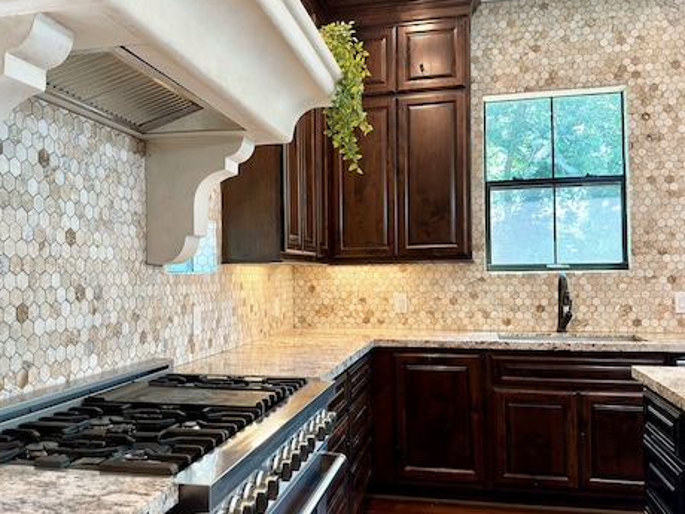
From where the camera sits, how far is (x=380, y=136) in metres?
4.13

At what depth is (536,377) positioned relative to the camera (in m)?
3.68

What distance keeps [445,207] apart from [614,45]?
1.48m

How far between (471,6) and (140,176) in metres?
2.49

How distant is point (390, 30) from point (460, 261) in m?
1.46

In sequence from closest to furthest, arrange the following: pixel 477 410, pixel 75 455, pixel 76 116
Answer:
pixel 75 455 → pixel 76 116 → pixel 477 410

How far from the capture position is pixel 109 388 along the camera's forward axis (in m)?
1.99

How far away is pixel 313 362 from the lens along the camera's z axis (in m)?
2.74

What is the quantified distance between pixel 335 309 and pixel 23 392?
292 cm

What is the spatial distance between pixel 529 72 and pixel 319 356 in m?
2.48

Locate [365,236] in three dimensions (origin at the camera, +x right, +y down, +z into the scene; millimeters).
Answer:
(138, -127, 4125)

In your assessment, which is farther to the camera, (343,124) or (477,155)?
(477,155)

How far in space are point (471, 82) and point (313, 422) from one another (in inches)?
117

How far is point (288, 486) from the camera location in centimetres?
159

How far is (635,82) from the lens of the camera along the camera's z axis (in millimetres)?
4231

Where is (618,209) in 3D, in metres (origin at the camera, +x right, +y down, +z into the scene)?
(1.72, -0.30, 4.33)

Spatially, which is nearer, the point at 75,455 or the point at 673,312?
the point at 75,455

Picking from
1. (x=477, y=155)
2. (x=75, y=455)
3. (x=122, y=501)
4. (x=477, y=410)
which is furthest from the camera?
(x=477, y=155)

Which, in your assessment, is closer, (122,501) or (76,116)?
(122,501)

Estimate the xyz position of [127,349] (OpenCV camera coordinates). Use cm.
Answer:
(-74, 32, 228)

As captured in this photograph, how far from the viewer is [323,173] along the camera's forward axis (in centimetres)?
406

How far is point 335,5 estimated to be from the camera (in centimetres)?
413

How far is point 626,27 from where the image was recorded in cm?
424
